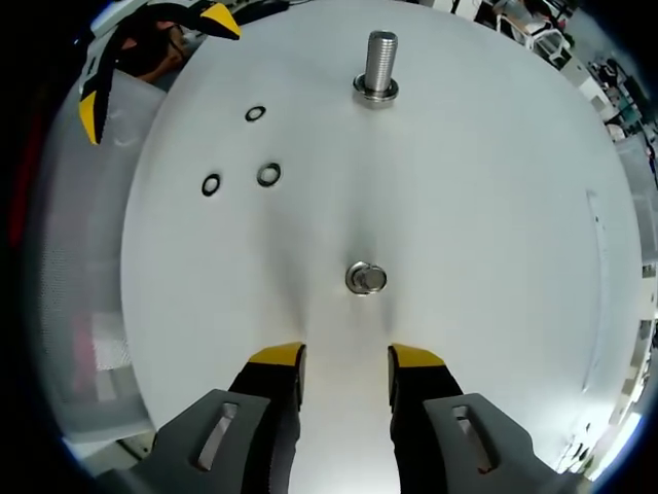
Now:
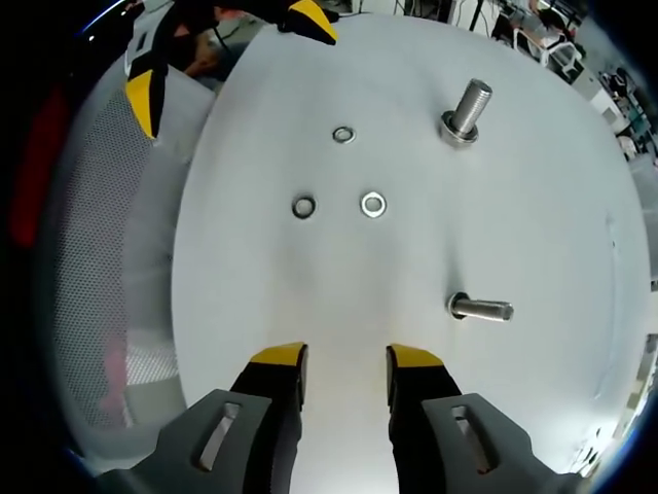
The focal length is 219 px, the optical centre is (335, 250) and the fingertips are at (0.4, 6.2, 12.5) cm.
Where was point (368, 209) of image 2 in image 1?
[265, 181]
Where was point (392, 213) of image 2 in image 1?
[288, 184]
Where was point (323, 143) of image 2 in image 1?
[237, 124]
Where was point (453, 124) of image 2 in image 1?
[366, 83]
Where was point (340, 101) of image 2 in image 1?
[259, 82]
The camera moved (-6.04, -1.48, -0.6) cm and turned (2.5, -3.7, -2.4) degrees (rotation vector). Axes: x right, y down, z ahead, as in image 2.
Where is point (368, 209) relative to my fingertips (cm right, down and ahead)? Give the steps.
Match in image 1: (265, 181)
Lens distortion: small
Corrected for the turn = (265, 181) rotated by (-2.5, 3.7, 2.4) degrees = (284, 190)
Shift in x = 284 - 368 = -84 px
Pixels from centre = 284 - 335 = -51 px
Depth = (focal length × move right - pixels from centre × move ahead) / shift = (219 × (-6.04) - (-51) × (-0.6)) / (-84) = (-1322.76 - 30.6) / (-84) = -1353.36 / (-84) = 16.1 cm
Right of the camera = (x - centre x) × depth / focal length = (368 - 335) × 16.1 / 219 = 2.4 cm
Down from the camera = (y - centre y) × depth / focal length = (209 - 250) × 16.1 / 219 = -3.0 cm
Offset = (right, down, depth) - fingertips = (2.4, -3.0, 16.1) - (0.4, 6.2, 12.5) = (2.0, -9.2, 3.6) cm
Between the fingers? no
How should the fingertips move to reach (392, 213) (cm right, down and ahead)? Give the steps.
Match in image 1: (288, 184)
Lens distortion: small
Corrected for the turn = (288, 184) rotated by (-2.5, 3.7, 2.4) degrees = (306, 193)
Shift in x = 306 - 392 = -86 px
Pixels from centre = 306 - 335 = -29 px
Depth = (focal length × move right - pixels from centre × move ahead) / shift = (219 × (-6.04) - (-29) × (-0.6)) / (-86) = (-1322.76 - 17.4) / (-86) = -1340.16 / (-86) = 15.6 cm
Right of the camera ≈ 4.2 cm
Down from the camera ≈ -2.7 cm
Offset = (right, down, depth) - fingertips = (4.2, -2.7, 15.6) - (0.4, 6.2, 12.5) = (3.8, -8.9, 3.1) cm
Between the fingers? no
